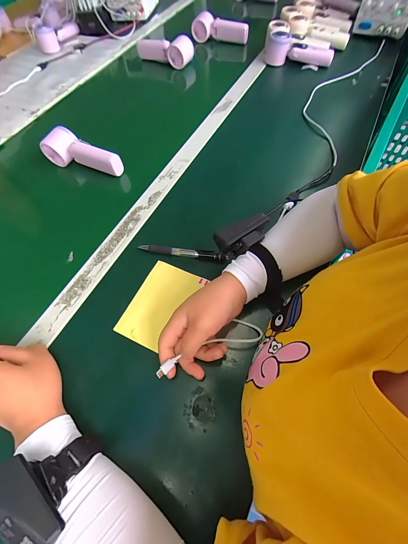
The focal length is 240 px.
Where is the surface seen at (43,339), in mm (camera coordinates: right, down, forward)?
(-218, 92, 331)

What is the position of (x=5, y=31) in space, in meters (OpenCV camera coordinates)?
(-0.725, -0.881, 0.892)

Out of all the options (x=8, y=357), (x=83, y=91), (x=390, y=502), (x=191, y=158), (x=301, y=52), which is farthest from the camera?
(x=83, y=91)

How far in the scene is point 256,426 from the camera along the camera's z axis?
208 millimetres

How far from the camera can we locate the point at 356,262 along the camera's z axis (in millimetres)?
243

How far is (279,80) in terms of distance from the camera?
2.022 feet

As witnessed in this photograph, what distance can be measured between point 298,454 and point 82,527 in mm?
188

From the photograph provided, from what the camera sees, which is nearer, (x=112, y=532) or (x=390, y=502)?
(x=390, y=502)

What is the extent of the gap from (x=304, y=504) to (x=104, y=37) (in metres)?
1.204

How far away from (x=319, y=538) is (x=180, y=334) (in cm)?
18.8

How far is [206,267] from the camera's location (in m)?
0.383

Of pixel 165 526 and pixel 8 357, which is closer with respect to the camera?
pixel 165 526

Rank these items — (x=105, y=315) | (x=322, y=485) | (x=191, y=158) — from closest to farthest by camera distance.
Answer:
(x=322, y=485) → (x=105, y=315) → (x=191, y=158)

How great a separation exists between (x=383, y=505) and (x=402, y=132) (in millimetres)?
825

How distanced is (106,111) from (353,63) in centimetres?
68.8

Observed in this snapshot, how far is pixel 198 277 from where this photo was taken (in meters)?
0.361

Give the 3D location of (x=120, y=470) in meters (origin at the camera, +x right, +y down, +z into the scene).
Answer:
(-0.084, 0.201, 0.248)

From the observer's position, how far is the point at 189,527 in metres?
0.231

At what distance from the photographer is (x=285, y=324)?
0.886 ft

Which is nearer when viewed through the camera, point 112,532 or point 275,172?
point 112,532

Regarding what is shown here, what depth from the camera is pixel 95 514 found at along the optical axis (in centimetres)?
20.5

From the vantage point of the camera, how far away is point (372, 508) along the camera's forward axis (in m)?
0.126

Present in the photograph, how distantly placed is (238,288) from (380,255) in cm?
13.8
